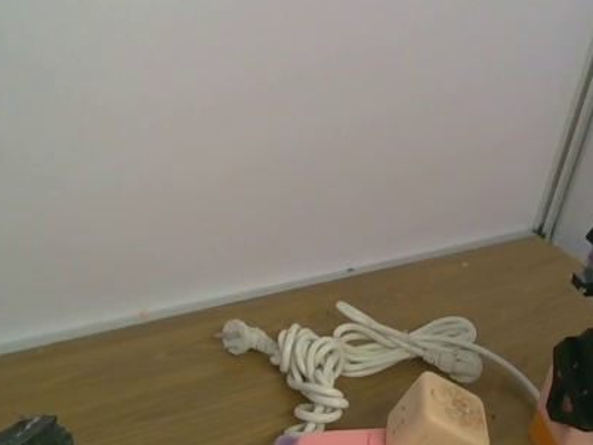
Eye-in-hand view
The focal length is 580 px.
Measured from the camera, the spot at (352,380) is 56.2 cm away.
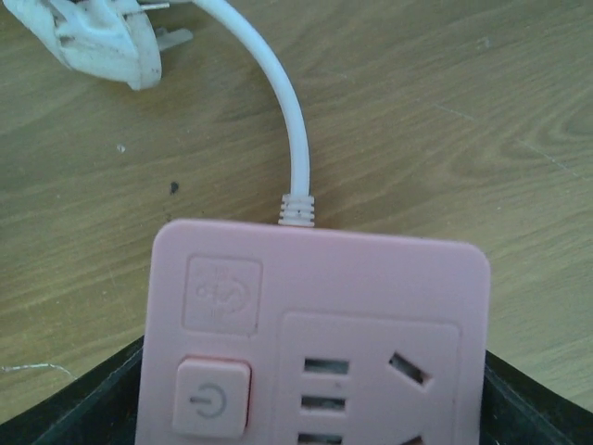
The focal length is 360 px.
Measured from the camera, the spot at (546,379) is 15.2 cm away.
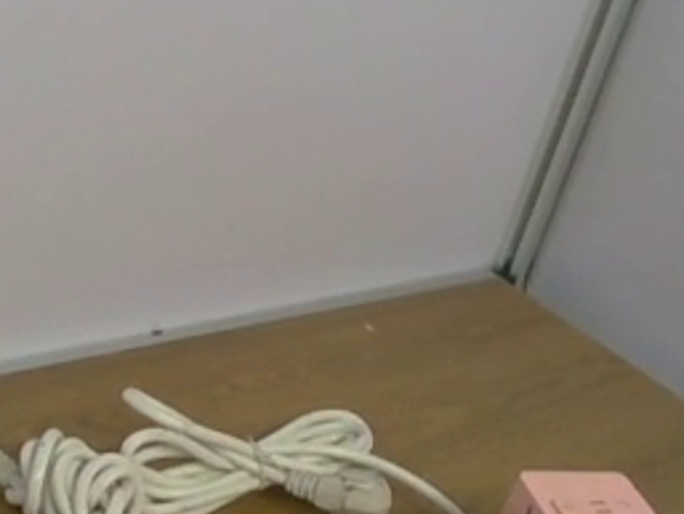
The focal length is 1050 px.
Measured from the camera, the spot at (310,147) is 75.5 cm away.
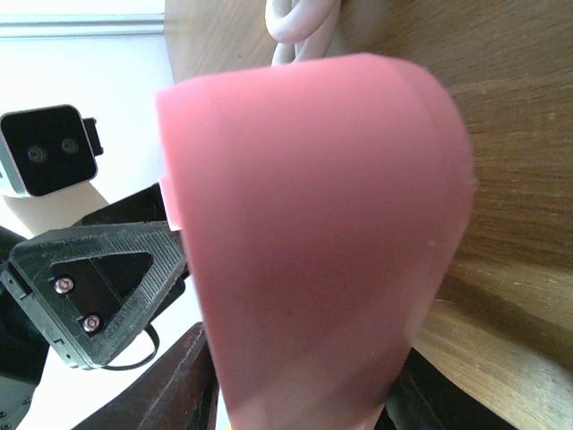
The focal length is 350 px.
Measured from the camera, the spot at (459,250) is 8.8 cm away.
